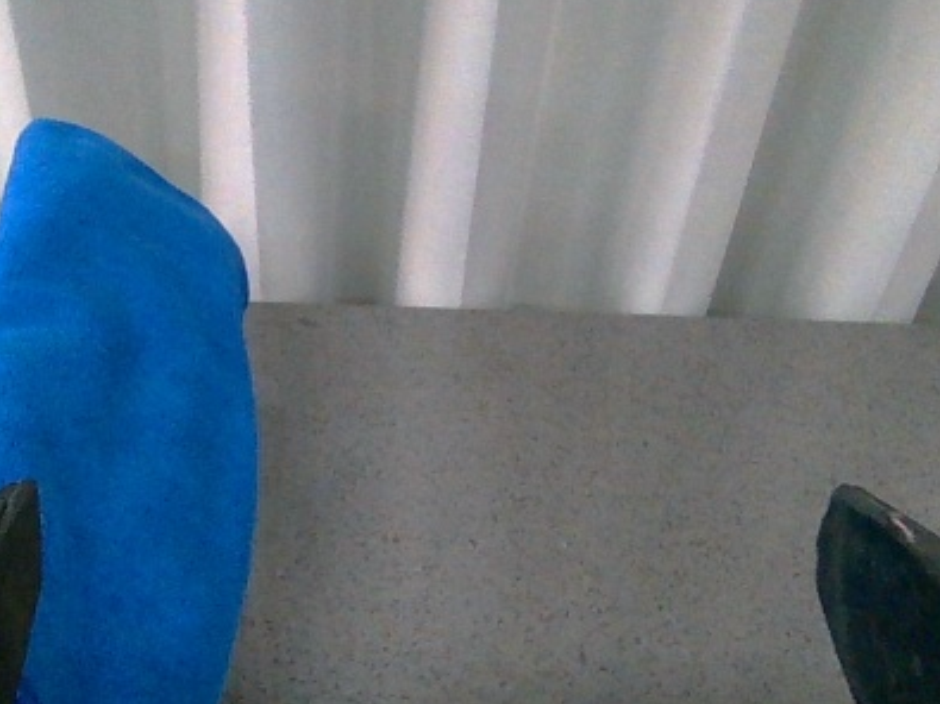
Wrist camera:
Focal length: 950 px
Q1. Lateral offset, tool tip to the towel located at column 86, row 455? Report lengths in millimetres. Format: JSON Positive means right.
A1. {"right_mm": -90}

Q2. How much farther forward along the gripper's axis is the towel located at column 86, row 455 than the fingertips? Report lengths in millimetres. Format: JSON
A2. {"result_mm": 172}

